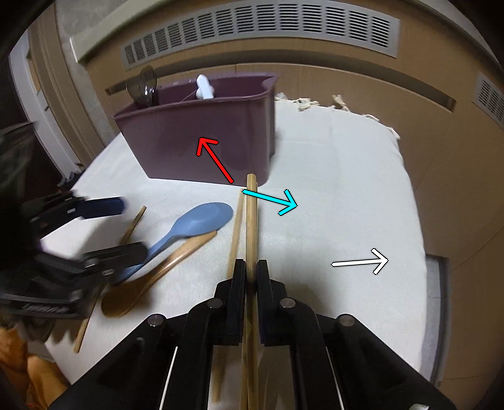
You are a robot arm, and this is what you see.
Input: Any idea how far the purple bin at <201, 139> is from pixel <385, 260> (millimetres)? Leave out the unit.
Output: 209
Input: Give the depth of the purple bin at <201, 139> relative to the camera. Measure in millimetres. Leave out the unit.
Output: 175
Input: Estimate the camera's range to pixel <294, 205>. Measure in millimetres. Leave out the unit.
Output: 192
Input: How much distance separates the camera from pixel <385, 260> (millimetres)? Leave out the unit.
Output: 146
